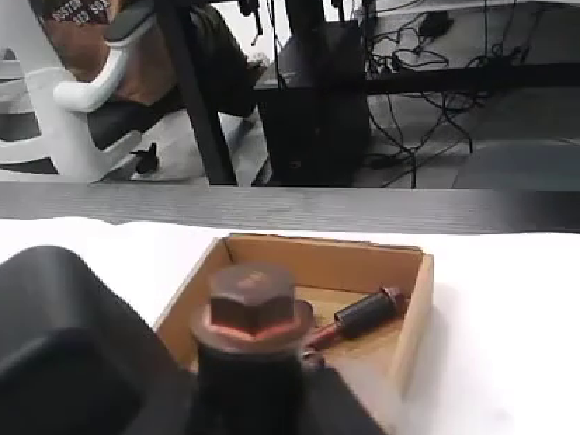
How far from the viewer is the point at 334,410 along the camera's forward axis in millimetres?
99

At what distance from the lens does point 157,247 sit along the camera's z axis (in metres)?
0.57

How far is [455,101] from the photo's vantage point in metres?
2.17

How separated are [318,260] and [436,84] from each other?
174.6 cm

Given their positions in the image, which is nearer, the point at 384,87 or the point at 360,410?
the point at 360,410

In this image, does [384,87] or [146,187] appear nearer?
[146,187]

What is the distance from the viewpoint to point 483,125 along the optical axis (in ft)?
6.65

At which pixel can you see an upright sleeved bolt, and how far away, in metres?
(247, 387), 0.104 metres

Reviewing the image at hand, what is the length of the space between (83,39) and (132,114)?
7.62 inches

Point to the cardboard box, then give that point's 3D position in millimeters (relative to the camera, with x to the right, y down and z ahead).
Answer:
(416, 317), at (73, 58, 405)

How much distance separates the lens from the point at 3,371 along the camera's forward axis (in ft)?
0.44

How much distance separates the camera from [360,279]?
470 millimetres

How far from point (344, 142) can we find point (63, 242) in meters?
1.35

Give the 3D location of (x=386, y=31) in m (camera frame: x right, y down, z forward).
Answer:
(0.364, -0.703, 2.659)

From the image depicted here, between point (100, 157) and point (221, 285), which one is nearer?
point (221, 285)

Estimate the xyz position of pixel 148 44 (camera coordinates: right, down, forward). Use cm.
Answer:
(-30.8, -37.6, 148.8)

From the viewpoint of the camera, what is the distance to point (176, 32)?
1.42m

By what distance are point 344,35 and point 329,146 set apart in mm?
346

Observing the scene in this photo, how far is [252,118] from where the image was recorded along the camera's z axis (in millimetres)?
2254
